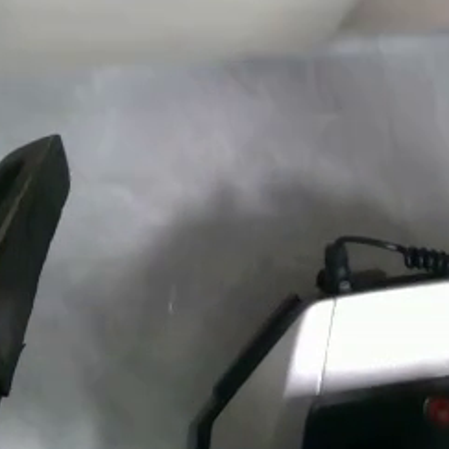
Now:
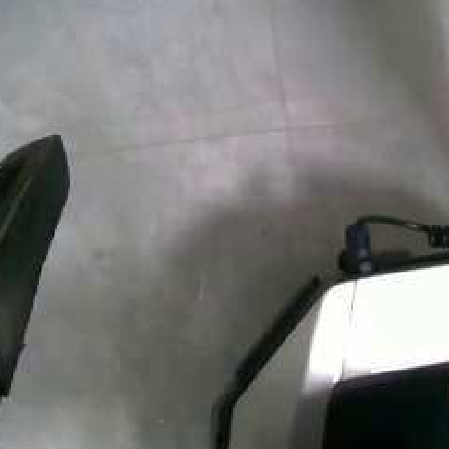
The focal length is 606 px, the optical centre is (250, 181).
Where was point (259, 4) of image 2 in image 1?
[374, 98]
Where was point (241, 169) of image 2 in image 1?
hidden
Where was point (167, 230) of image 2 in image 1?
hidden
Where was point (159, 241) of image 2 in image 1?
hidden
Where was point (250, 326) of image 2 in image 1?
hidden
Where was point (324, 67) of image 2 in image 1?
[433, 159]
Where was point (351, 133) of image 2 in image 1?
out of view
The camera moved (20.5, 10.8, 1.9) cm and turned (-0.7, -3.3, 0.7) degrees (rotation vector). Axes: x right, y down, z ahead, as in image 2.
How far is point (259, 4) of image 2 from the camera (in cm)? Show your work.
Same point in image 1: (374, 98)
Lens distortion: small
With the camera's turn undone = (374, 98) rotated by (0.7, 3.3, -0.7) degrees = (410, 88)
Disparity in x = 410 - 259 = 151 px
Pixels from centre = 410 - 250 = 160 px
Depth = (focal length × move right - pixels from centre × move ahead) / disparity = (606 × 20.5 - 160 × 1.9) / 151 = (12423 - 304) / 151 = 12119 / 151 = 80.3 cm
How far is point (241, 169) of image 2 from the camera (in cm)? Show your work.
Same point in image 1: hidden, so can't triangulate
Depth by eye ≈ 78.1 cm
